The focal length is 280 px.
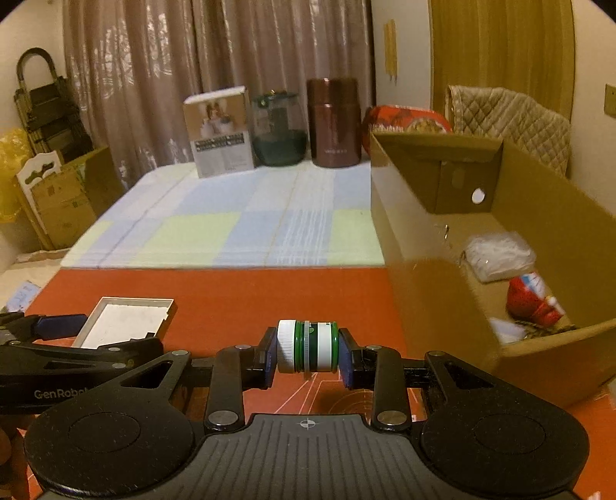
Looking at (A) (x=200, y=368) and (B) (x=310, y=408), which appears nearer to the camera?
(A) (x=200, y=368)

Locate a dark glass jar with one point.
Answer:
(279, 131)

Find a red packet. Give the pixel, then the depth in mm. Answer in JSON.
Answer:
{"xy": [533, 302], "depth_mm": 212}

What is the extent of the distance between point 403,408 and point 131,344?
151 millimetres

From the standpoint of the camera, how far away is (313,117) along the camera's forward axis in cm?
52.9

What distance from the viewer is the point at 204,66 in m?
1.10

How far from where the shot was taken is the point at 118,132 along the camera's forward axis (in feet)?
4.42

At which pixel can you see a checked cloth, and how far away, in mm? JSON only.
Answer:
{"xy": [231, 227], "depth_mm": 423}

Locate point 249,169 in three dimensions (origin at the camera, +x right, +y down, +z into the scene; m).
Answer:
(-0.126, -0.215, 0.604)

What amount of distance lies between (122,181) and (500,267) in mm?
2002

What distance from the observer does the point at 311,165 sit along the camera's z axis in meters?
0.60

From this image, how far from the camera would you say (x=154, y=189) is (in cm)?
59.2

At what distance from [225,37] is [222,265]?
135.4cm

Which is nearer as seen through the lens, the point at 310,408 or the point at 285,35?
the point at 310,408

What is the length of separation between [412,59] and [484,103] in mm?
269

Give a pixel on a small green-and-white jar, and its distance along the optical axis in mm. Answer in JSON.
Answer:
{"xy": [307, 351], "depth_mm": 122}

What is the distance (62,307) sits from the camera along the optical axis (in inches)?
12.20

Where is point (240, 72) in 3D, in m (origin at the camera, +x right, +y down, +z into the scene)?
(-0.333, -0.967, 1.175)

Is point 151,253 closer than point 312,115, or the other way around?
point 151,253

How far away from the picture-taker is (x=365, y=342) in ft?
0.82

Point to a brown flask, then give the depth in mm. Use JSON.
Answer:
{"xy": [334, 123], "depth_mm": 519}

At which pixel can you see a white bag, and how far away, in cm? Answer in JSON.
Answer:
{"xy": [497, 256], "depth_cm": 27.9}

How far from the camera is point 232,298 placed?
308 mm
